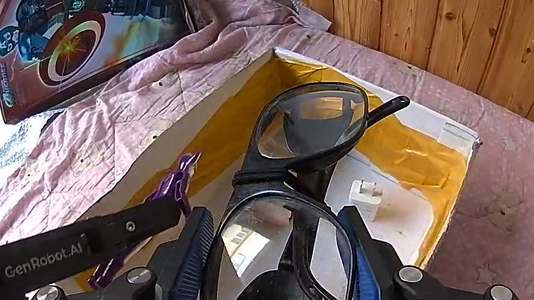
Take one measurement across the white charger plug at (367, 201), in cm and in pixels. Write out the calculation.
Actual span ≈ 3.1 cm
Edge pixels: (348, 196), (379, 205)
Span in the image = √((379 − 348)² + (205 − 196)²) = 32 px
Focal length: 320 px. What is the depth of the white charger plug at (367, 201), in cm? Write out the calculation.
Distance = focal length × actual span ÷ span in the image = 320 × 3.1 ÷ 32 = 31.0 cm
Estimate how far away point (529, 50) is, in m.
0.314
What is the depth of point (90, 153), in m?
0.423
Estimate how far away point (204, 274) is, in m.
0.097
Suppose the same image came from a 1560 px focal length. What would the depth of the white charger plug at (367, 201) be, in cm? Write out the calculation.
Distance = focal length × actual span ÷ span in the image = 1560 × 3.1 ÷ 32 = 151.1 cm
